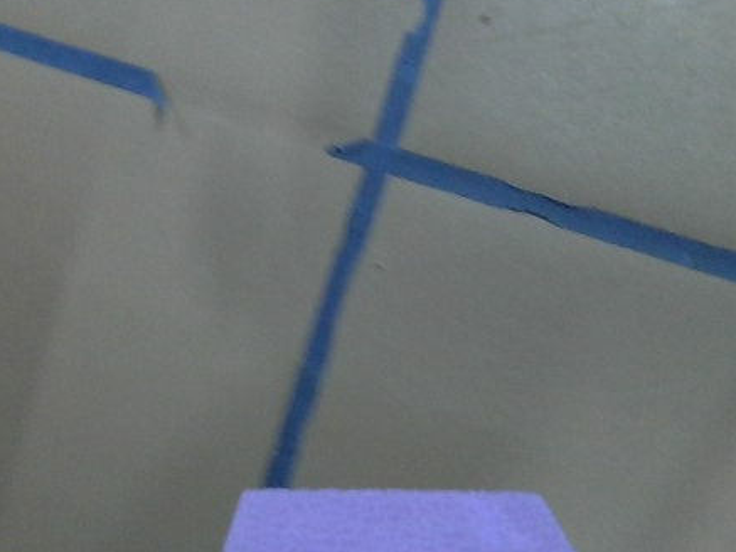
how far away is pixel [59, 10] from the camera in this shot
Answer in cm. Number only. 29.6
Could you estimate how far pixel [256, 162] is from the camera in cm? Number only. 28.9
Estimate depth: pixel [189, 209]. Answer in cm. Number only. 29.0
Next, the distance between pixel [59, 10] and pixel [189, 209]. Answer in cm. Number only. 9.2
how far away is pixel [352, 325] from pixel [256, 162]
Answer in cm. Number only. 7.0
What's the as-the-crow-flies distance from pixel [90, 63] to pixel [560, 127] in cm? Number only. 17.6
